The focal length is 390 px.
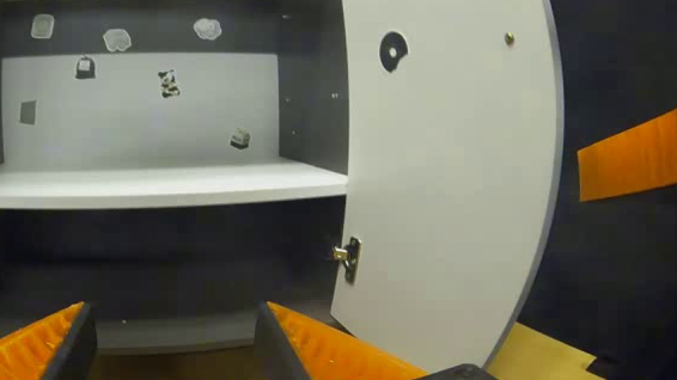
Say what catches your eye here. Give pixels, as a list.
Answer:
- open cabinet (142, 187)

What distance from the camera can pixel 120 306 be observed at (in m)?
0.420

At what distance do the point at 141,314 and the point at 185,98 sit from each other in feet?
1.330

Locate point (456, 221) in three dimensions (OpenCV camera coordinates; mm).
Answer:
(99, 31, 306)

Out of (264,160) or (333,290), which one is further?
(264,160)

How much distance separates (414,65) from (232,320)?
0.383 m

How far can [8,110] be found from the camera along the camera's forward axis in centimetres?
42.8

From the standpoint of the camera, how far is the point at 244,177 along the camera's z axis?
46.4cm

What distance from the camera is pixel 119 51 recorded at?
0.506m

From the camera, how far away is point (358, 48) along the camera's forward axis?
1.288 feet

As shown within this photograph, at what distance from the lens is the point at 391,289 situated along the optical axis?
37.9cm

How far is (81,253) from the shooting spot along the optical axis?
526 mm

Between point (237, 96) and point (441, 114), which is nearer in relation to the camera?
point (441, 114)

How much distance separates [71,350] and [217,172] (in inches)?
16.84

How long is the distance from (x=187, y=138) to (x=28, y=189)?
0.324 metres

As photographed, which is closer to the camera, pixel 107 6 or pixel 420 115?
pixel 420 115

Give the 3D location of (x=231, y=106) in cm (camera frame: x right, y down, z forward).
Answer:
(-18.4, -16.6, 63.8)

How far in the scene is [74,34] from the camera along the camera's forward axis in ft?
1.497
